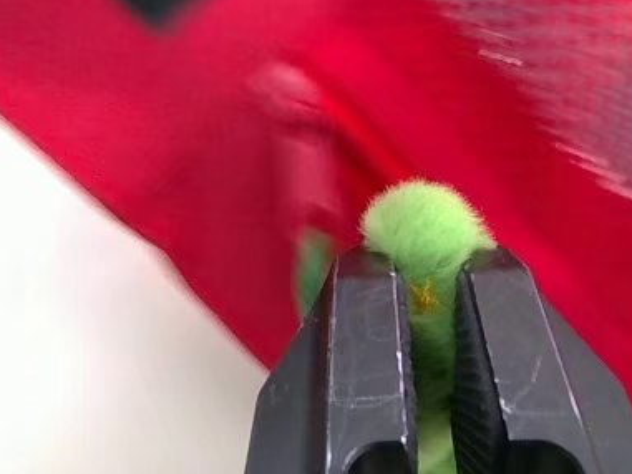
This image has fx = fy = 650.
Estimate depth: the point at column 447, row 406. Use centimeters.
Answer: Roughly 8.3 centimeters
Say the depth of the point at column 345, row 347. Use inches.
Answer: Roughly 2.7 inches
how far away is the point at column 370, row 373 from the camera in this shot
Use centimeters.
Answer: Roughly 6.4 centimeters
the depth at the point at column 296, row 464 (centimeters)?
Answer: Roughly 5.9 centimeters
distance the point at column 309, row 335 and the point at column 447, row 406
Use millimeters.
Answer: Roughly 24 millimeters
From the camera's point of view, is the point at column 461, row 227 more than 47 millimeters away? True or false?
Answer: True
